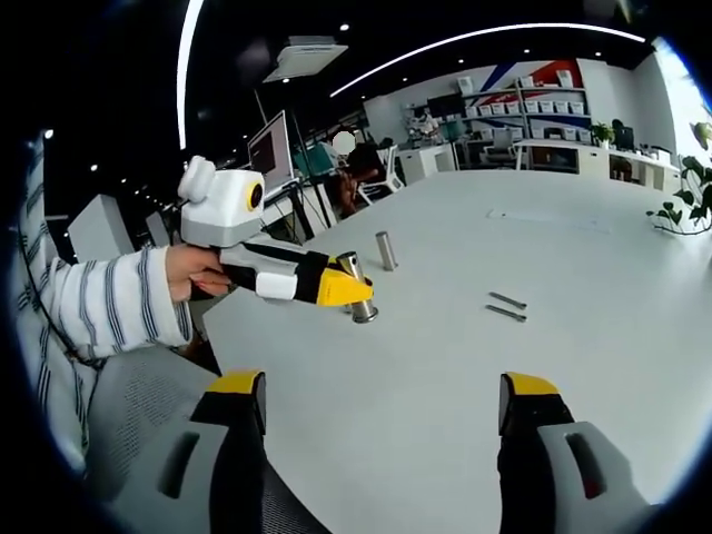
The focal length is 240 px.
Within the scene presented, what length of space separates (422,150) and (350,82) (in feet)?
8.483

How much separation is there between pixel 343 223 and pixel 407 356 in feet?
1.862

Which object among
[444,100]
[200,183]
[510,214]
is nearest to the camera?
[200,183]

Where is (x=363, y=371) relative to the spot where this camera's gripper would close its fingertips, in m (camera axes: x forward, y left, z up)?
(0.109, 0.012, -0.042)

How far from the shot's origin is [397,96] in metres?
4.706

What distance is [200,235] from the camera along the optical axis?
15.2 cm

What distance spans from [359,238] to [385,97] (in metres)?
6.149

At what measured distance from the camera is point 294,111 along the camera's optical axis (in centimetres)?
167.8

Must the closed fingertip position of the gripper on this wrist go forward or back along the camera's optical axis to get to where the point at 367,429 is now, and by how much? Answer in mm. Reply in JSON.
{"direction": "forward", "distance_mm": 47}

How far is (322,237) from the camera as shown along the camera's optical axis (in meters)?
0.660

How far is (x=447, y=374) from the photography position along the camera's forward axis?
0.200 metres

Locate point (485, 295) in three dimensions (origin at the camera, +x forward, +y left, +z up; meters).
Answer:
(0.274, -0.146, -0.029)

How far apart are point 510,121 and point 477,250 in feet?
17.096

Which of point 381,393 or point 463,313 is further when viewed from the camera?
point 463,313

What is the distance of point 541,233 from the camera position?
35.4 centimetres

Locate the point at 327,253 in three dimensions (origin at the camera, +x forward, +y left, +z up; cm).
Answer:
(54.4, 10.1, 4.6)

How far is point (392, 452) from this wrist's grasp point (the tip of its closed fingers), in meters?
0.086

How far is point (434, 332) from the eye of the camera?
9.93 inches

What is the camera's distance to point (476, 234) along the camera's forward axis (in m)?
0.419

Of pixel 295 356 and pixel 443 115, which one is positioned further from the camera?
pixel 443 115

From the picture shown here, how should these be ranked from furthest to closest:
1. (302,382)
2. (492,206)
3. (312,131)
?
(312,131), (492,206), (302,382)

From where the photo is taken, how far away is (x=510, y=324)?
22.2 cm

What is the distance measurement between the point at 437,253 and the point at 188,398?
44.1 cm

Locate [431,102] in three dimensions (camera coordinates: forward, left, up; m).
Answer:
(3.142, -1.017, 2.872)

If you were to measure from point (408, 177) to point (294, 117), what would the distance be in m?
2.229

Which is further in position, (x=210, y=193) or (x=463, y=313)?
(x=463, y=313)

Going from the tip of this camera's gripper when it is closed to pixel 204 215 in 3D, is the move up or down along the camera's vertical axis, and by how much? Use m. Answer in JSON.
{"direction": "up", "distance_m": 0.107}
